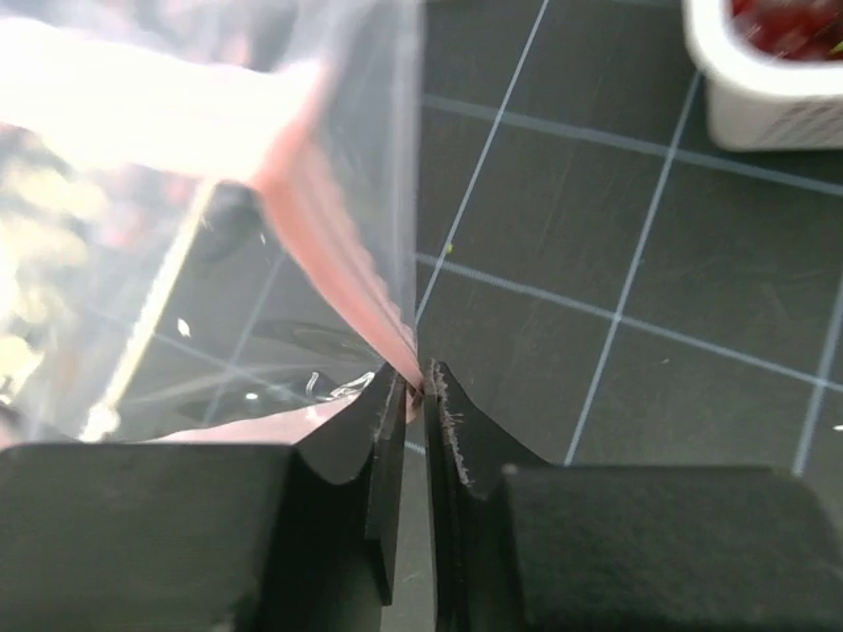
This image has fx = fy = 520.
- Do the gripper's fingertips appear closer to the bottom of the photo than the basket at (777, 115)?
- Yes.
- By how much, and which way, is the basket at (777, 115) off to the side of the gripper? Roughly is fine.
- 0.17 meters to the right.
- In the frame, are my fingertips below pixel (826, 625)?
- No.
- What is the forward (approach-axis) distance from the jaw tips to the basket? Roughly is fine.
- About 0.14 meters.
